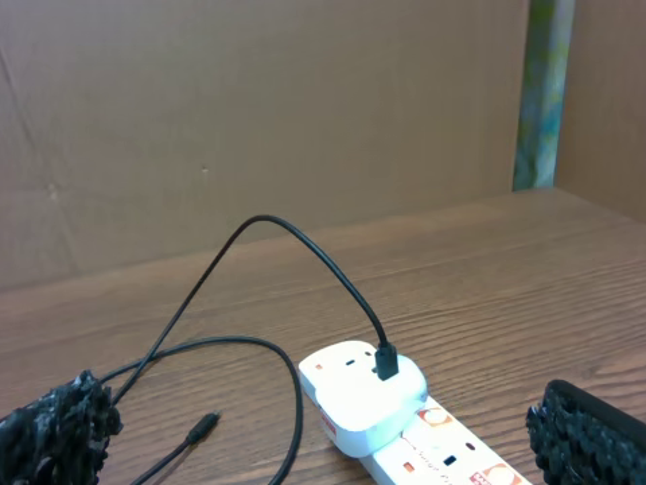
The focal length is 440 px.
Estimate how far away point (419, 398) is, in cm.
27.4
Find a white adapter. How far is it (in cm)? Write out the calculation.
Location: (368, 406)
Opposite edges: (322, 413), (416, 365)
Span in pixels = sqrt((416 - 322)**2 + (413 - 365)**2) = 106 px
Real span ~ 6.8 cm
Distance from the camera = focal length * real span / span in pixels = 440 * 6.8 / 106 = 28.2 cm
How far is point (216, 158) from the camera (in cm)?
58.1
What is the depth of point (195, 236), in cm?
61.2
